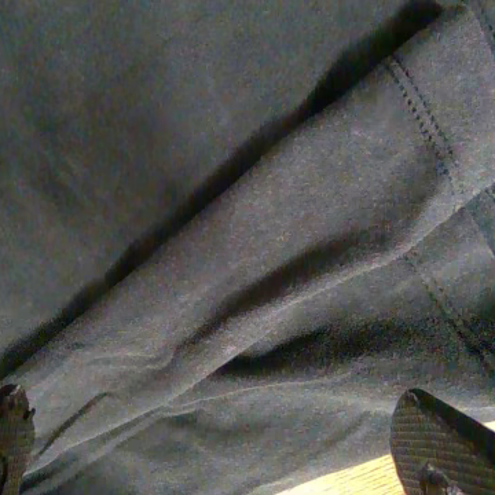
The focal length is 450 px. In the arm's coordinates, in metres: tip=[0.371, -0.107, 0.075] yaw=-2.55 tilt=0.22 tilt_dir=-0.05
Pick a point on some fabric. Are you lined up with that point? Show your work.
Fabric: pixel (220, 217)
Spot straight below the gripper: (249, 282)
Error right in the image ≈ -0.010 m
Error up in the image ≈ 0.024 m
Image right, in the arm's axes = (cos(yaw), sin(yaw)) = (cos(-2.55), sin(-2.55)) = (-0.830, -0.558)
Image up, in the arm's axes = (-sin(yaw), cos(yaw)) = (0.558, -0.830)
Move = error right × image right + error up × image up = -0.010 × (-0.830, -0.558) + 0.024 × (0.558, -0.830) = (0.022, -0.014) m
Goal = tip + move = (0.371, -0.107) + (0.022, -0.014) = (0.393, -0.121) m
Distance to move = √(0.022² + (-0.014)²) = 0.026 m
Lined up (within 0.02 m)? 0.026 ≥ 0.02, so no
